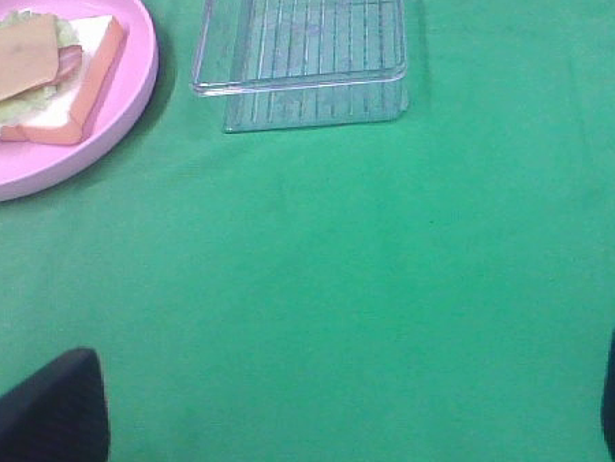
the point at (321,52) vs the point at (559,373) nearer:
the point at (559,373)
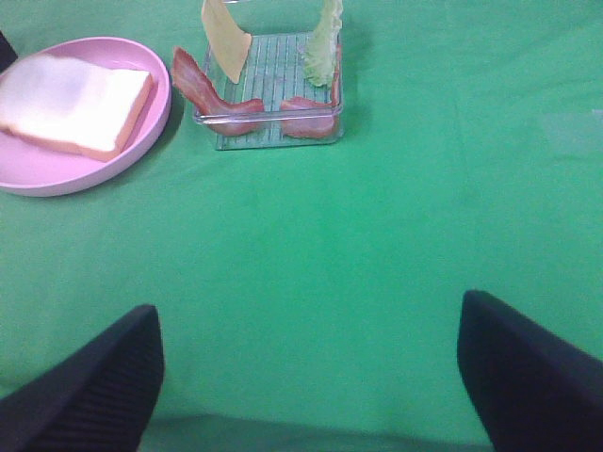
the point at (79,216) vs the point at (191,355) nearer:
the point at (191,355)
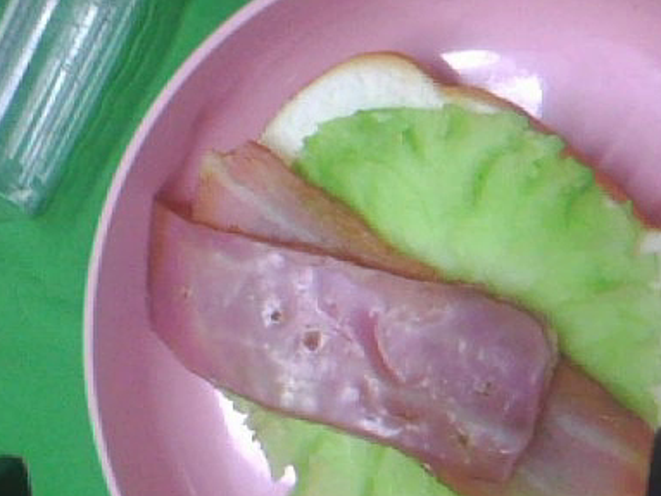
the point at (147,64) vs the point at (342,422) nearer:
the point at (342,422)
